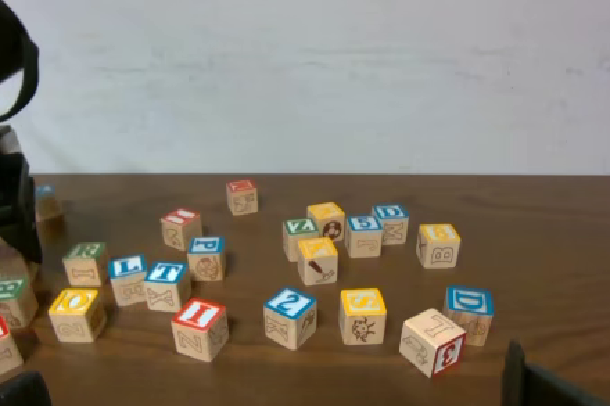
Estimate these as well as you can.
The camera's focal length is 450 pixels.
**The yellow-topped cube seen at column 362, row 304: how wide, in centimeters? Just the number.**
3.2

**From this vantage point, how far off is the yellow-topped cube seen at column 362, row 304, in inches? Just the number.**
12.9

